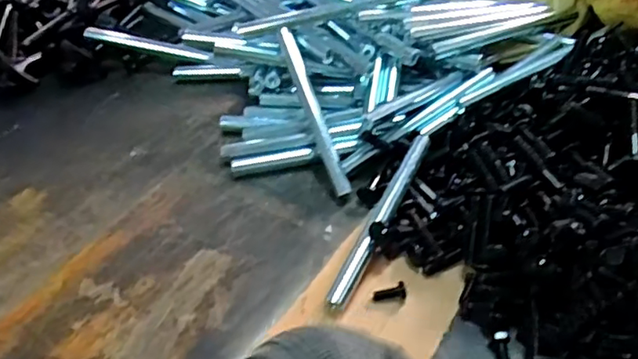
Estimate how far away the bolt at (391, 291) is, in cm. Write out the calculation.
Edge pixels: (372, 295), (406, 292)
Physical size ≈ 2.5 cm
Size in the image = √((406 - 372)² + (295 - 292)²) = 34 px
Focal length ≈ 600 px
Distance from the camera = focal length × physical size / size in the image = 600 × 2.5 / 34 = 44.1 cm
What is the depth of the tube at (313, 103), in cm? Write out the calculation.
Edge pixels: (280, 28), (344, 196)
Physical size ≈ 16.4 cm
Size in the image = √((344 - 280)² + (196 - 28)²) = 180 px
Distance from the camera = focal length × physical size / size in the image = 600 × 16.4 / 180 = 54.7 cm
